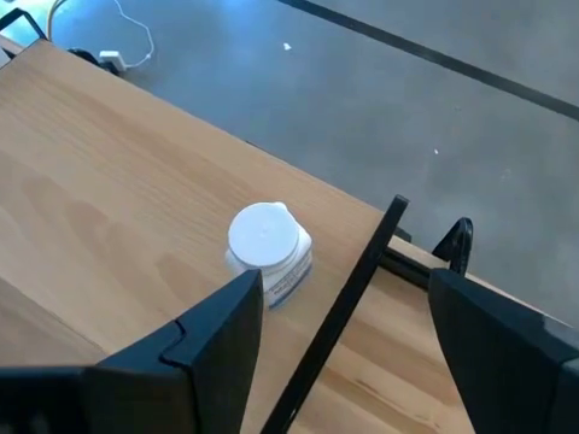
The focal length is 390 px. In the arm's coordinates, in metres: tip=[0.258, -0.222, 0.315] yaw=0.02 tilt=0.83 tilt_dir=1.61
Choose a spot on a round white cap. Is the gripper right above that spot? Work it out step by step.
Round white cap: pixel (263, 234)
Going straight down, the gripper lands at: (332, 383)
Offset right in the image ≈ -0.042 m
Offset up in the image ≈ 0.059 m
Image right, in the arm's axes = (cos(yaw), sin(yaw)) = (cos(0.02), sin(0.02)) = (1.000, 0.020)
Image up, in the arm's axes = (-sin(yaw), cos(yaw)) = (-0.020, 1.000)
Move = offset right × image right + offset up × image up = -0.042 × (1.000, 0.020) + 0.059 × (-0.020, 1.000) = (-0.043, 0.058) m
New position = tip + move = (0.258, -0.222) + (-0.043, 0.058) = (0.215, -0.164) m
Distance to move = √((-0.043)² + 0.058²) = 0.072 m
Lined up (within 0.02 m)? 0.072 ≥ 0.02, so no
